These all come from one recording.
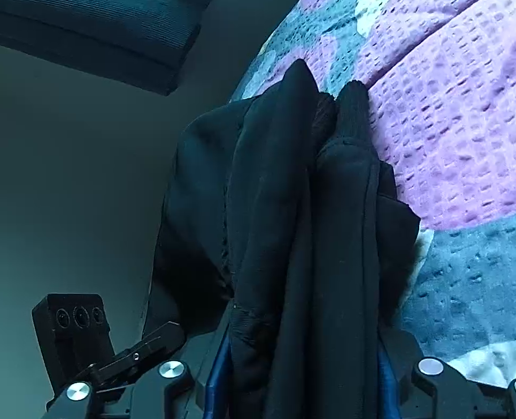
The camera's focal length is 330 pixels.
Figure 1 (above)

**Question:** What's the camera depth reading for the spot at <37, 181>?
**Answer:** 44.1 inches

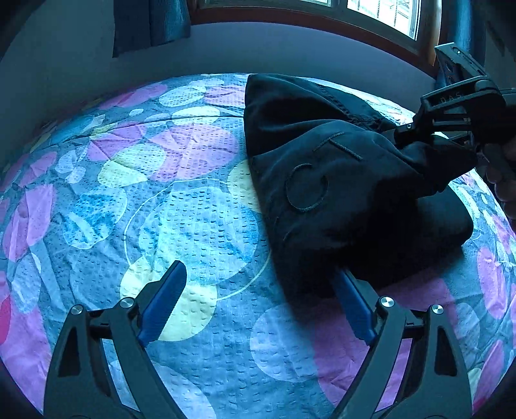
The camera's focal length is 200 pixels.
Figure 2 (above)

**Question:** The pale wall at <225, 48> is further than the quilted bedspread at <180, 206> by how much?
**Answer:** 13.7 inches

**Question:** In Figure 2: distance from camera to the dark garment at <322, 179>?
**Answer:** 4.8 inches

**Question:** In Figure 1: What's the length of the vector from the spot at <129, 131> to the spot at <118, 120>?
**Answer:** 2.4 inches

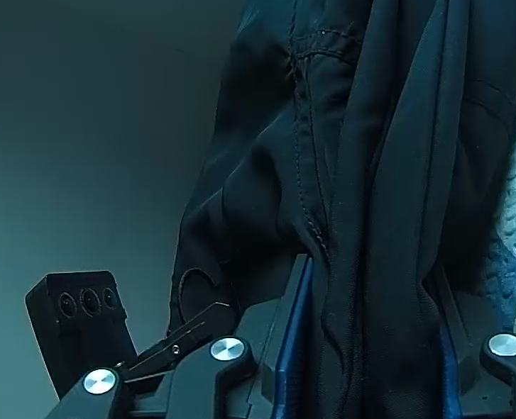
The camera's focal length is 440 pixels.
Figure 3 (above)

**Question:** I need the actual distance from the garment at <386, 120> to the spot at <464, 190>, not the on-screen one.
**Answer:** 1.3 inches

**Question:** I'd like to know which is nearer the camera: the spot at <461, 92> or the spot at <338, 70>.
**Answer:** the spot at <461, 92>

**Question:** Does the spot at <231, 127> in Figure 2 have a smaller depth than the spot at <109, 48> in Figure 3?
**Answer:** yep

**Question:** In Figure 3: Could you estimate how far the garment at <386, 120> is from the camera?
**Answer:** 5.0 inches

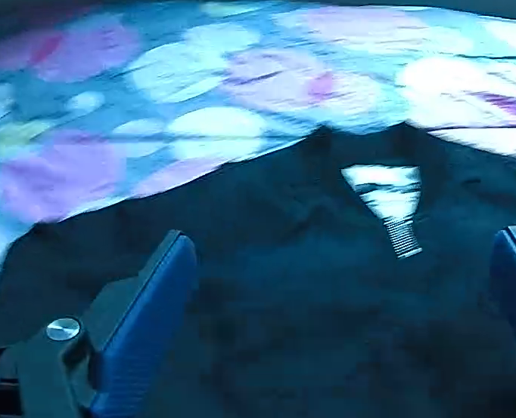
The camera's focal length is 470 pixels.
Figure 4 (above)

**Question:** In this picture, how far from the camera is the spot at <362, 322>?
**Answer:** 11.9 inches

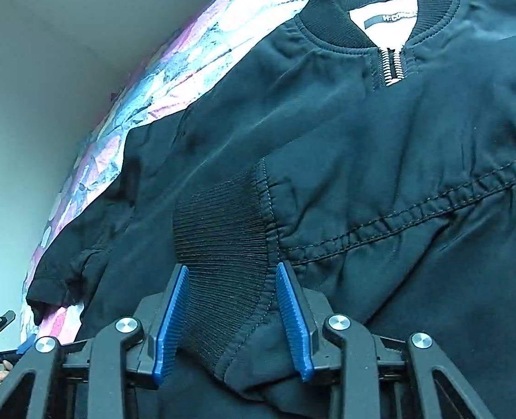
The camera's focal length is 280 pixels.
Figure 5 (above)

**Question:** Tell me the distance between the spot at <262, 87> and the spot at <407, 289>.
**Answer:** 7.4 inches

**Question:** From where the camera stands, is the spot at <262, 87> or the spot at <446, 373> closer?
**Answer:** the spot at <446, 373>

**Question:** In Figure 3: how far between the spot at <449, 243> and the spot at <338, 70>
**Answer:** 2.7 inches

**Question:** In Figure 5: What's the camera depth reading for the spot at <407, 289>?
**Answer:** 3.7 inches

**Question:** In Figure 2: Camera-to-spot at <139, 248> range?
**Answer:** 6.2 inches

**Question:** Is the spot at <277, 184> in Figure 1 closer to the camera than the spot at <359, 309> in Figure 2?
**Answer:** nope

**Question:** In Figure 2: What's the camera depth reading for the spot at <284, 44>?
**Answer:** 21.2 inches

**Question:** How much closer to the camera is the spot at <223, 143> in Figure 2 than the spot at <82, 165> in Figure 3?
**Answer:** 38.8 inches

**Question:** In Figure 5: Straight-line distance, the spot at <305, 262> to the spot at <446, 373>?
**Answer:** 3.1 inches

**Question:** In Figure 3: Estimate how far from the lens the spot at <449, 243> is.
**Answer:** 4.7 inches

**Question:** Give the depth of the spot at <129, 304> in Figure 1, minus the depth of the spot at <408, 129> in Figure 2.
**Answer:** 39.0 inches

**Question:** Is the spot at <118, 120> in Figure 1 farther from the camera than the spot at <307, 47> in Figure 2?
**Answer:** yep

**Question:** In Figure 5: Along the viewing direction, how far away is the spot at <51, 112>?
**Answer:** 34.1 inches

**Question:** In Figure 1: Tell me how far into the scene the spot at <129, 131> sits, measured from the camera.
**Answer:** 43.5 inches

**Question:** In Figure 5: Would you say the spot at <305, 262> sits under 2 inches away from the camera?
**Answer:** nope

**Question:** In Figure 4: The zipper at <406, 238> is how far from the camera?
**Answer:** 13.9 inches

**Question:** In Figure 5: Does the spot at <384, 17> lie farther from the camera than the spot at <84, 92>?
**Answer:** nope

